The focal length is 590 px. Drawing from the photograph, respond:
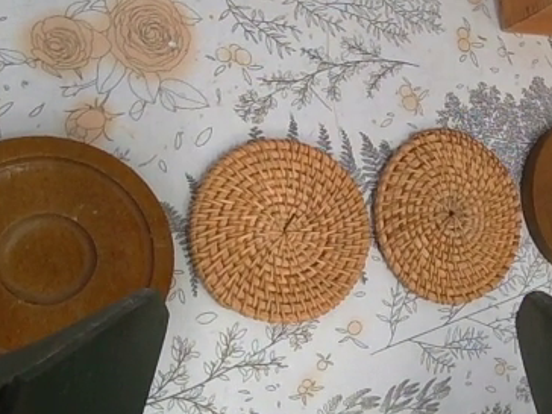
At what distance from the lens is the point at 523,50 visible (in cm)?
38.9

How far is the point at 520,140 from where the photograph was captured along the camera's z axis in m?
0.380

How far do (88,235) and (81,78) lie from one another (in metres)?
0.076

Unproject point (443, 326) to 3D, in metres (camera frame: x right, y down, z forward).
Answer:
(0.101, 0.072, 0.344)

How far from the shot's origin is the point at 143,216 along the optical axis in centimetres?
28.6

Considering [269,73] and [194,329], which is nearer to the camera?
[194,329]

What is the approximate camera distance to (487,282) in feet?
1.154

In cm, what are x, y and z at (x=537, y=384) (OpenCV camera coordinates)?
(6.0, 4.1, 12.8)

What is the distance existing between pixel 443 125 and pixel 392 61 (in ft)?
0.166

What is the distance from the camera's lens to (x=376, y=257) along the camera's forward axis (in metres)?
0.335

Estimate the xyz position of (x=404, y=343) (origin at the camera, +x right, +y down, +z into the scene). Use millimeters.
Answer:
(74, 79, 334)

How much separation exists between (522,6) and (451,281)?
0.604 feet

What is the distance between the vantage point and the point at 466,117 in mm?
367

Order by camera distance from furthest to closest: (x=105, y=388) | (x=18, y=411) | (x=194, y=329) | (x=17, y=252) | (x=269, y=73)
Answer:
(x=269, y=73)
(x=194, y=329)
(x=17, y=252)
(x=105, y=388)
(x=18, y=411)

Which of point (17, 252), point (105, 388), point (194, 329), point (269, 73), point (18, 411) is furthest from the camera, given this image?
point (269, 73)

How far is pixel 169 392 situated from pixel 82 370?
19.3 centimetres

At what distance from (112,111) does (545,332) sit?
0.234 m

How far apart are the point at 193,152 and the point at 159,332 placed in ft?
0.549

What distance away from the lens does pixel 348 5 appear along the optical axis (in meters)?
0.347

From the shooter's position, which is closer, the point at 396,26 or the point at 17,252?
the point at 17,252

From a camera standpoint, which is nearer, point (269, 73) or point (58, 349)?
point (58, 349)

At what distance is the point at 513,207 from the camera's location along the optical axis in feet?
1.196

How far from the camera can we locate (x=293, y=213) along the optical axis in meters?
0.315
